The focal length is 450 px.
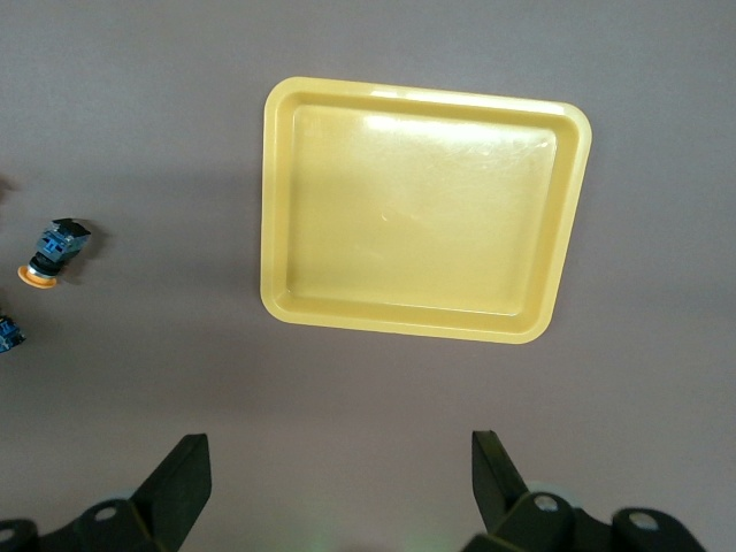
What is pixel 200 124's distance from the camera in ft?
1.568

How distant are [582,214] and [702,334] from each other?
8.48 inches

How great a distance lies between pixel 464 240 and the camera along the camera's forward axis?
506mm

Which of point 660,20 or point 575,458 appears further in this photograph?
point 575,458

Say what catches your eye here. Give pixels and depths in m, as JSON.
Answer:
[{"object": "blue switch", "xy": [8, 335], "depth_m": 0.543}]

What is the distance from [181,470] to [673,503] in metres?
0.710

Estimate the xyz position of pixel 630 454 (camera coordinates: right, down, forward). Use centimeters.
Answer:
(34.2, 23.3, 58.0)

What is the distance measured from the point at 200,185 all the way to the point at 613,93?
45.1 centimetres

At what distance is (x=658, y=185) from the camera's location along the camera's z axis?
1.572ft

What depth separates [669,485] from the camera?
592 mm

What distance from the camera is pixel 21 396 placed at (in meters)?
0.587

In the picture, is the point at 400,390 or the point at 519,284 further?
the point at 400,390

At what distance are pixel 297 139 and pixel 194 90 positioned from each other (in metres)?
0.118

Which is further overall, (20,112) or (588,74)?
(20,112)

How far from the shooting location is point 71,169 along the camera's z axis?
19.59 inches

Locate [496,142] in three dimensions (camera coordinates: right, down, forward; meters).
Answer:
(0.134, -0.145, 0.473)

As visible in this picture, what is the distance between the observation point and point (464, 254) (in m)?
0.511

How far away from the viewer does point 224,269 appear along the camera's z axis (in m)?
0.525
